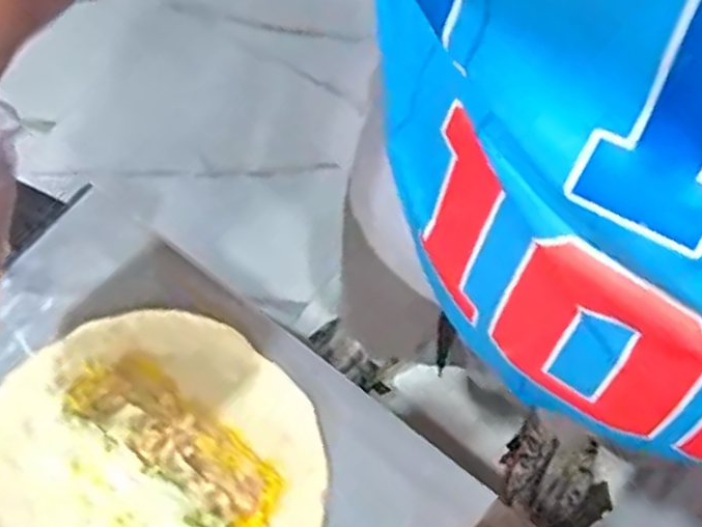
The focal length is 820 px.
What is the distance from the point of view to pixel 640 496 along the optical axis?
133.0cm

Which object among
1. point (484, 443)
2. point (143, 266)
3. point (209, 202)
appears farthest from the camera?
point (209, 202)

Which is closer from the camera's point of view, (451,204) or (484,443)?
(451,204)

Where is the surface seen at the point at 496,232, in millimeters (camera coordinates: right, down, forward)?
(57, -12, 316)

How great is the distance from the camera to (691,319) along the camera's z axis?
26.3cm

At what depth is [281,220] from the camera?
151.1 centimetres

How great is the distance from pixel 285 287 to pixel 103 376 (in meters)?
0.878

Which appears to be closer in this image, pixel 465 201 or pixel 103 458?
pixel 465 201

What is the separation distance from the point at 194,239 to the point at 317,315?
0.850 feet

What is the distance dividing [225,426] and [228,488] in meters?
0.045

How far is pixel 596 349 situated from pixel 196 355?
357 millimetres

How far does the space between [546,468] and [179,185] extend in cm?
80.6

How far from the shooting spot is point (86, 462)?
56.1 centimetres

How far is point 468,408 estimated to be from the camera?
1.392 meters

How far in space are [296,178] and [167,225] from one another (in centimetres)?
24.6

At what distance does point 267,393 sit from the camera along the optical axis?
58.4 centimetres

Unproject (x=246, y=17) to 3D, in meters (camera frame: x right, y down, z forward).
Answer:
(-0.186, -0.442, 1.528)

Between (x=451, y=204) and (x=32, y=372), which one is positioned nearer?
(x=451, y=204)

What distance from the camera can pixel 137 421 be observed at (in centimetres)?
55.8

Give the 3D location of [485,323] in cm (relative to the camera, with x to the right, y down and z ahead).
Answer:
(6.0, 2.7, 36.1)

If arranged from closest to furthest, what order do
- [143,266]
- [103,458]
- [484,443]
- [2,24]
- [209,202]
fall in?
[2,24] → [103,458] → [143,266] → [484,443] → [209,202]

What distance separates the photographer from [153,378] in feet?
1.935

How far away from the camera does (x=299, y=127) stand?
155.9 cm
